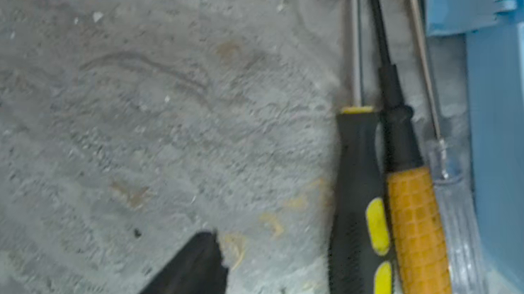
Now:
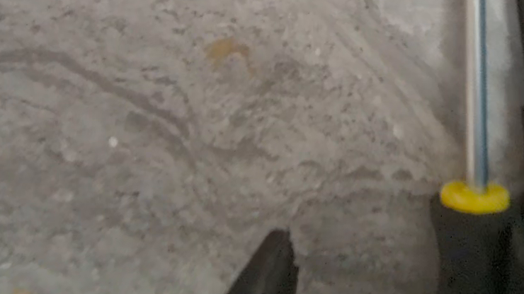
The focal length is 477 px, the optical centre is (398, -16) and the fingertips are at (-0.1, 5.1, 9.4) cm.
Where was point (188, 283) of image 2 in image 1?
[208, 172]
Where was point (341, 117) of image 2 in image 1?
[288, 80]
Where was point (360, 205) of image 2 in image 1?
[299, 125]
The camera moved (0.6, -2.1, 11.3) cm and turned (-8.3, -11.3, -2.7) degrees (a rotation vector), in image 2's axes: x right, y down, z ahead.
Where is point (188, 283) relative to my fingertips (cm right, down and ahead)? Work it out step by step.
Match in image 1: (208, 172)
Lens distortion: small
With the camera's turn undone = (208, 172) rotated by (8.3, 11.3, 2.7) degrees = (310, 82)
Parallax in y = 82 - 283 = -201 px
Pixels from centre = 82 - (-16) = 98 px
Depth = (focal length * move down - pixels from centre * move ahead) / parallax = (477 * (-2.1) - 98 * 11.3) / (-201) = (-1001.7 - 1107.4) / (-201) = -2109.1 / (-201) = 10.5 cm
Right of the camera: about -4.6 cm
Down from the camera: about 6.1 cm
From the fingertips = (right, down, depth) - fingertips = (-4.6, 6.1, 10.5) - (-0.1, 5.1, 9.4) = (-4.5, 1.0, 1.1) cm
Between the fingers? maybe
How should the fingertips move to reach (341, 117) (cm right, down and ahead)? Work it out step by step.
Match in image 1: (288, 80)
Lens distortion: small
With the camera's turn undone = (288, 80) rotated by (8.3, 11.3, 2.7) degrees = (383, 5)
Parallax in y = 5 - 117 = -112 px
Pixels from centre = 5 - (-16) = 21 px
Depth = (focal length * move down - pixels from centre * move ahead) / parallax = (477 * (-2.1) - 21 * 11.3) / (-112) = (-1001.7 - 237.3) / (-112) = -1239 / (-112) = 11.1 cm
Right of the camera: about -1.3 cm
Down from the camera: about 2.9 cm
From the fingertips = (right, down, depth) - fingertips = (-1.3, 2.9, 11.1) - (-0.1, 5.1, 9.4) = (-1.2, -2.2, 1.7) cm
Between the fingers? no
